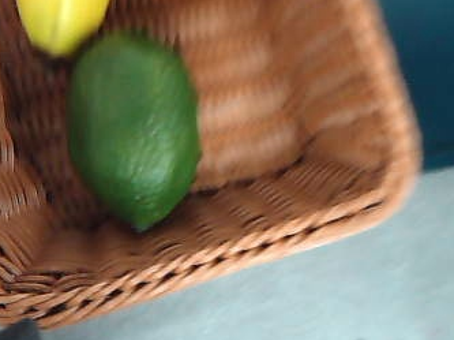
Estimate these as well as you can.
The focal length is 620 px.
the basket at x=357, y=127 fingertip range: 17.1 cm.
jaw tips to the avocado forward along the tool axis: 13.6 cm.
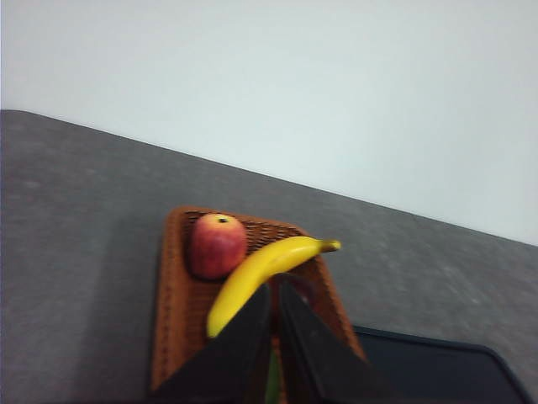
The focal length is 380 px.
the basket at x=172, y=320 fingertip range: 23.7 cm.
